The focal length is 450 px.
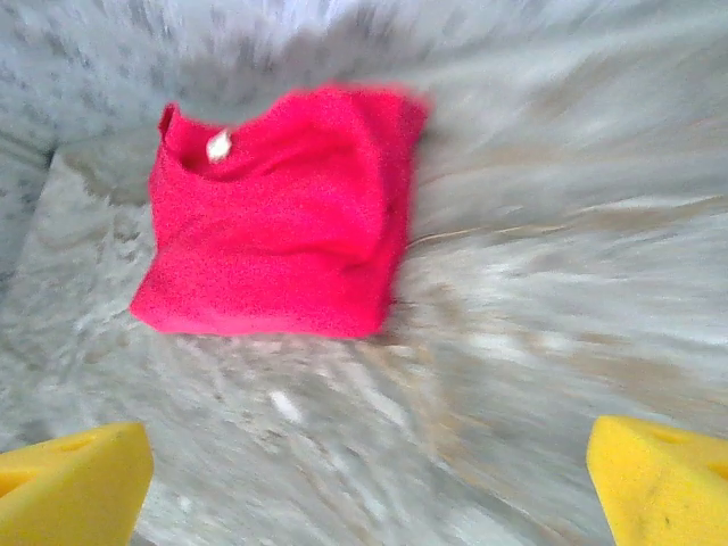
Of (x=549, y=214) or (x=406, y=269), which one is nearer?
(x=549, y=214)

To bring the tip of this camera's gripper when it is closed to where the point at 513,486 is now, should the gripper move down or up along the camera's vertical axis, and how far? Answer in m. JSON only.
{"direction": "down", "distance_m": 0.080}

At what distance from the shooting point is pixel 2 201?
0.596m

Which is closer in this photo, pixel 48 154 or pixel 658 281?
pixel 658 281

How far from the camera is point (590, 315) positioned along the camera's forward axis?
0.806 feet

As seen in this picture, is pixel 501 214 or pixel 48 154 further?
pixel 48 154

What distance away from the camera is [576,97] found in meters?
0.284

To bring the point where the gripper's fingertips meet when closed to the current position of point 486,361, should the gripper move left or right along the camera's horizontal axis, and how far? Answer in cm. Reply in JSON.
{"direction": "right", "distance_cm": 7.1}

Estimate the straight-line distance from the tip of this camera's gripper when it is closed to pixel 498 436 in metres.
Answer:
0.183

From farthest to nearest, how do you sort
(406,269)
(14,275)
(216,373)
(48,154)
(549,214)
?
(48,154) → (14,275) → (216,373) → (406,269) → (549,214)

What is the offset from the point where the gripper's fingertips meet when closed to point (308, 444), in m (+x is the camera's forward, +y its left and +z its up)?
(0.209, 0.040, -0.081)

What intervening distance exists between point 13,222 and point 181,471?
1.592 ft

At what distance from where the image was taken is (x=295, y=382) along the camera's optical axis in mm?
320

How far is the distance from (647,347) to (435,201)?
6.09 inches

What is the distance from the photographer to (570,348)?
0.246 metres

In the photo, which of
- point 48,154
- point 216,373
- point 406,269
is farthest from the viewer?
point 48,154

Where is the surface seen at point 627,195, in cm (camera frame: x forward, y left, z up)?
(25.4, -15.1, 4.5)

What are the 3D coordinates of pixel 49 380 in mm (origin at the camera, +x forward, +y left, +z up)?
(451, 324, -110)

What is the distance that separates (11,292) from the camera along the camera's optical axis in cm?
53.2

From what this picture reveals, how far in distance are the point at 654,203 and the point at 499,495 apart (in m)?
0.184

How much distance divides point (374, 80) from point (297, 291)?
197 millimetres

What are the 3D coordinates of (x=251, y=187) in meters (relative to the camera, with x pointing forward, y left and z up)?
(0.322, 0.083, 0.063)

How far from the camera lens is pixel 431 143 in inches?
12.71

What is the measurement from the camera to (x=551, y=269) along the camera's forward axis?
26.2 centimetres

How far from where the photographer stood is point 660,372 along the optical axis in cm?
22.5

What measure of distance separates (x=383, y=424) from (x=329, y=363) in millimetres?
58

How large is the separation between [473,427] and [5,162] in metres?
0.690
